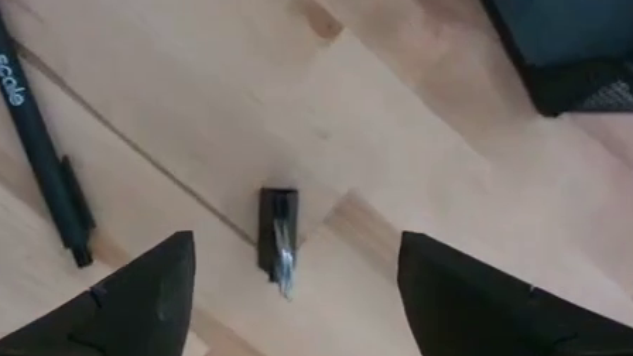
[request] How far away from the viewer does the tiny dark binder clip at (279, 230) sit?
1) 9 centimeters 2) 2 centimeters 3) 4 centimeters 4) 18 centimeters
[reply] 4
[request] Estimate the camera's range to the surface at (574, 95).
1) 18 centimeters 2) 13 centimeters
[reply] 1
[request] what depth is the surface at (88, 149) at
1) 17 centimeters 2) 11 centimeters
[reply] 1
[request] From this vantage point, how far off is the surface at (406, 103)?
1) 45 centimeters 2) 29 centimeters 3) 18 centimeters
[reply] 3
[request] From the camera, how far is the surface at (21, 303)?
1) 29 centimeters 2) 17 centimeters 3) 48 centimeters
[reply] 2
